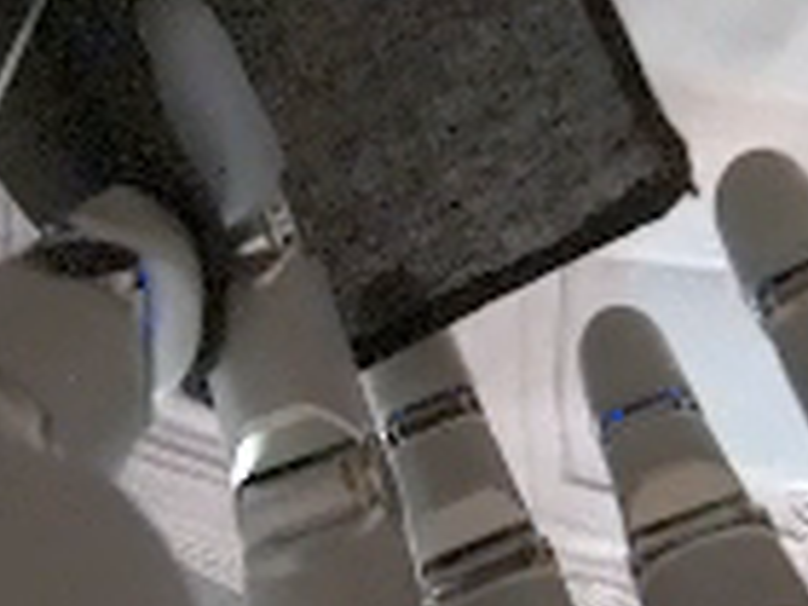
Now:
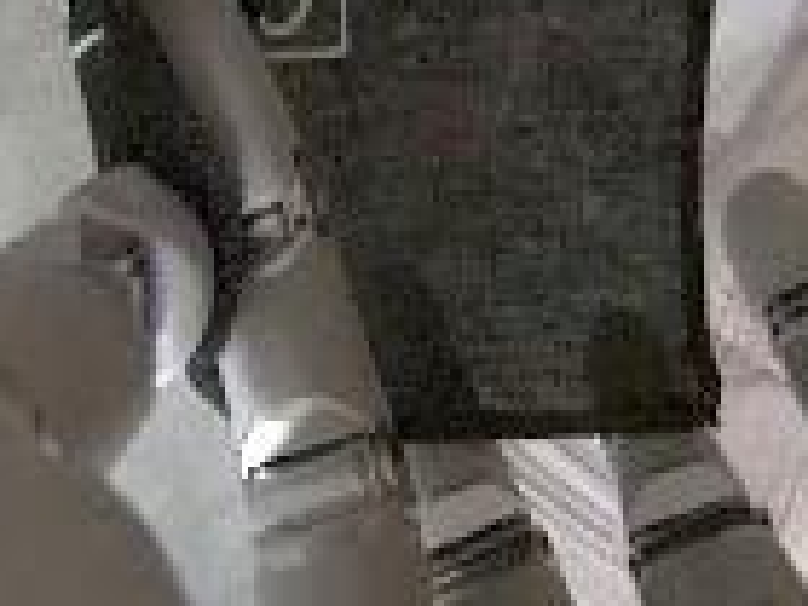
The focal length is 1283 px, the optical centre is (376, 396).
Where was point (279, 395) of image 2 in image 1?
moved
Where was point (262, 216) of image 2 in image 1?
moved
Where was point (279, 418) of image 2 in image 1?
moved
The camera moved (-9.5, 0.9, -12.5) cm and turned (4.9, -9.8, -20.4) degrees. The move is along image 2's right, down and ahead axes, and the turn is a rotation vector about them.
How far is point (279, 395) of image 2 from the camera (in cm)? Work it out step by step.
In image 1: it moved, so can't triangulate
Estimated depth ≈ 12.4 cm
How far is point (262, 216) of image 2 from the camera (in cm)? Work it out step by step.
In image 1: it moved, so can't triangulate
Estimated depth ≈ 12.6 cm
